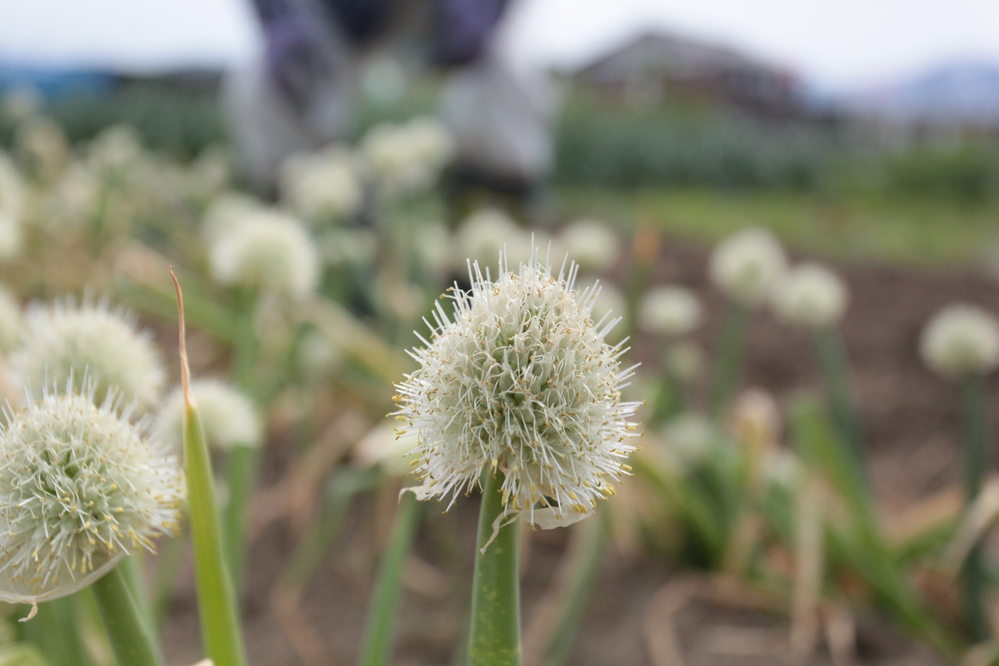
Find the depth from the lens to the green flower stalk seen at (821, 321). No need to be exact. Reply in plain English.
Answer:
About 66 centimeters from the camera.
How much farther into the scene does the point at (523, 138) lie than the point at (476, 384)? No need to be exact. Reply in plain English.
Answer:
Depth difference is 61 centimeters.
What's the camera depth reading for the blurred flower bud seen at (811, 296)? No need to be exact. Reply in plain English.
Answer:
It's about 66 centimeters away.
